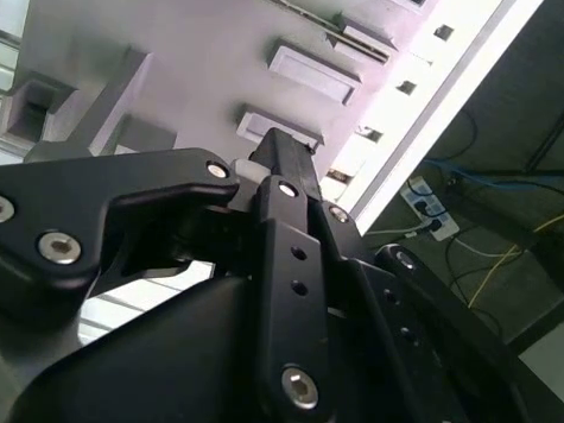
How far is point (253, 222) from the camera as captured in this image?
0.112 metres

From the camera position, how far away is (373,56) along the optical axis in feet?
0.874

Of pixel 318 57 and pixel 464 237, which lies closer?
pixel 318 57

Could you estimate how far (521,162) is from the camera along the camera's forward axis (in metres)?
1.317

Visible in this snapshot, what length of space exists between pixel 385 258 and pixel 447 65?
0.224 m

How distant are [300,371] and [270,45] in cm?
24.5

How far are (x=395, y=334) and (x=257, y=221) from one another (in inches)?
1.53

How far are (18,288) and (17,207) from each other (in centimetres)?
1.5

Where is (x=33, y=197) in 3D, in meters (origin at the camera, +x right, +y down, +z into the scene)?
(-0.042, -0.002, 0.077)

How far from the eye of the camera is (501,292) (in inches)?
63.95

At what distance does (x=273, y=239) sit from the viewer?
0.317ft

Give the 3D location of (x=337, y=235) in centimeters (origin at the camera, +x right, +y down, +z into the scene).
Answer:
(1.4, 0.6, 12.1)

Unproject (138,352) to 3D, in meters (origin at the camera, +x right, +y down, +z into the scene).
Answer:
(-0.021, 0.020, 0.067)

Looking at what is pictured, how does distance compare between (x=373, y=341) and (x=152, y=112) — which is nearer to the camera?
(x=373, y=341)

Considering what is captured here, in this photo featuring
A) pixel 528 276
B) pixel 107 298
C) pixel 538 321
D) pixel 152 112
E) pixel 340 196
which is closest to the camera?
pixel 152 112

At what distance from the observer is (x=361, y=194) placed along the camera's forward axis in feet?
1.188

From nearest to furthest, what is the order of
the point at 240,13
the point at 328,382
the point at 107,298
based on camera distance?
the point at 328,382 → the point at 240,13 → the point at 107,298

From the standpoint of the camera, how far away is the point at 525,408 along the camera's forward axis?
92mm

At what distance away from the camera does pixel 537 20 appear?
1093mm

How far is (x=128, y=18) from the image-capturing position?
0.267m

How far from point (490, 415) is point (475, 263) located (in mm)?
1546

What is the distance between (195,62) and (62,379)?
0.255 meters

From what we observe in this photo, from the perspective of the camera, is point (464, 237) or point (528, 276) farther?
point (528, 276)
